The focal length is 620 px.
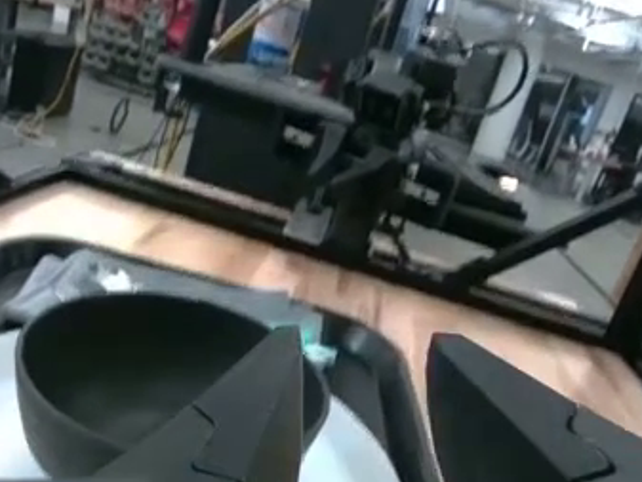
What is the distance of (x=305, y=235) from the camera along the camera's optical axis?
0.690 m

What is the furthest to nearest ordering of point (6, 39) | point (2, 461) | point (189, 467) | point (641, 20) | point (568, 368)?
point (6, 39), point (641, 20), point (568, 368), point (2, 461), point (189, 467)

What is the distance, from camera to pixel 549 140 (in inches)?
140.15

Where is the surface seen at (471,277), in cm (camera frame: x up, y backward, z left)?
(-4.3, -73.4, -17.8)

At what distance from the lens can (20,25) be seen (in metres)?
3.823

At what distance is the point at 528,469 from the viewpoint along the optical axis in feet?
0.218

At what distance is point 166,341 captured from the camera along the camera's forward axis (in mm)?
345

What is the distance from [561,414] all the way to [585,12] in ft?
12.265

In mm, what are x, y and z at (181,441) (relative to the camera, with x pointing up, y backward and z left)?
(-21, -65, 15)

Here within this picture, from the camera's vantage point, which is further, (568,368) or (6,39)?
(6,39)

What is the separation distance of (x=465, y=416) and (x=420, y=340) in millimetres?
512

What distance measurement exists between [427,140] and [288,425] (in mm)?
545

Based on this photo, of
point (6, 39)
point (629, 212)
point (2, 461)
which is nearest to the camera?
point (2, 461)

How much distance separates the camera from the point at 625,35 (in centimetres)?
331.5

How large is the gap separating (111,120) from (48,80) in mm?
441

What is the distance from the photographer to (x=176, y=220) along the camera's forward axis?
0.666 m

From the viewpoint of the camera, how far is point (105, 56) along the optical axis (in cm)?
416.1

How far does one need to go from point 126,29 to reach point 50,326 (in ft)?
13.837

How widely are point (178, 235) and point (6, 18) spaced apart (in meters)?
3.767

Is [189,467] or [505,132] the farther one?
[505,132]

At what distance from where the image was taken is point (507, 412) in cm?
7.3

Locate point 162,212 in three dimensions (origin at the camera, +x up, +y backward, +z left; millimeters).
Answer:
(31, -677, 174)
